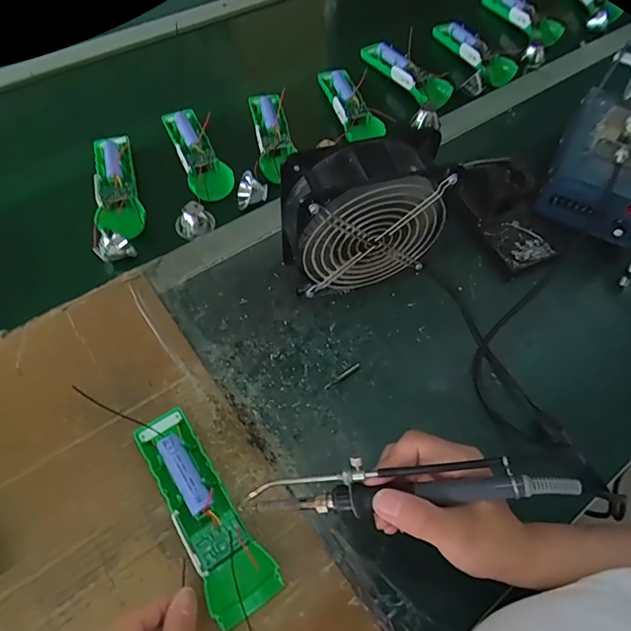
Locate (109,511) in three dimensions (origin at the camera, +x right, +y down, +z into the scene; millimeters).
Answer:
(-159, 152, 358)

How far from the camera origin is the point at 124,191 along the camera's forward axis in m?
0.48

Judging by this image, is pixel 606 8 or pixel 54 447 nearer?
pixel 54 447

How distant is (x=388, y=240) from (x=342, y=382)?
0.14 meters

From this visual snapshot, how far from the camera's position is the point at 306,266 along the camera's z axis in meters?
0.41

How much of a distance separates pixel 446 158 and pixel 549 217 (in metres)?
0.17

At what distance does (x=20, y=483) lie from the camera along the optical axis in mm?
363

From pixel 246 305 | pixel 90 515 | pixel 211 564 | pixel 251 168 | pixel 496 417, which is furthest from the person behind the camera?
pixel 251 168

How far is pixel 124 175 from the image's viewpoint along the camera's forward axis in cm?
49.6

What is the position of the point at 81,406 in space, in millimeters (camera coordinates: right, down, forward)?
(-199, 78, 392)

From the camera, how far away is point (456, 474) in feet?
0.93

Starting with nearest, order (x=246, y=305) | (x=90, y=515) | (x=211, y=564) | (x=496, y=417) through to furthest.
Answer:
(x=211, y=564) → (x=90, y=515) → (x=496, y=417) → (x=246, y=305)

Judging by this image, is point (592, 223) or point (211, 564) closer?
point (211, 564)

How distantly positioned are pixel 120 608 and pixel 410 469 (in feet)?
0.75

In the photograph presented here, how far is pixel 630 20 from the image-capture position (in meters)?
0.52

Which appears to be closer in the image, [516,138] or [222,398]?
[222,398]

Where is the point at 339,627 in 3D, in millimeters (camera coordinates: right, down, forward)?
(17, 223, 330)

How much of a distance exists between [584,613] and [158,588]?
27.5cm

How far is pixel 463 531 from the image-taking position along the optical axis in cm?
27.2

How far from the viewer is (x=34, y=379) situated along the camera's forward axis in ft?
1.32

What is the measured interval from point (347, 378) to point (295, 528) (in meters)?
0.14

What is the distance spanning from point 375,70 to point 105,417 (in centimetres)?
51.8

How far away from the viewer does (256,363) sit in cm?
43.3
